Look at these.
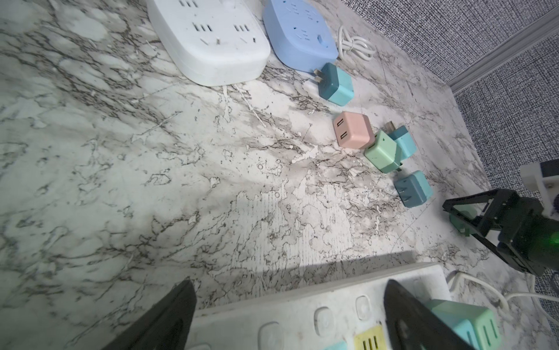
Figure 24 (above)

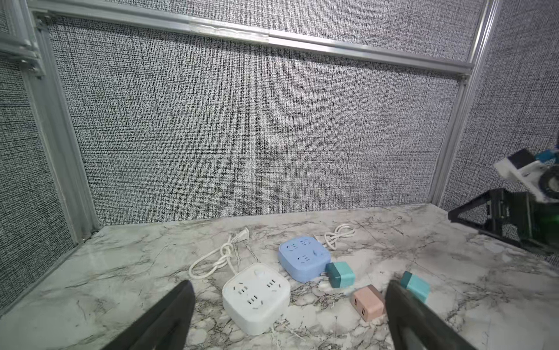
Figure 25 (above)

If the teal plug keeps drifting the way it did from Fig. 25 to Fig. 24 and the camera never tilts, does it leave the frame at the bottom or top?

top

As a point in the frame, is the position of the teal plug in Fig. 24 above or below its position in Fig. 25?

above

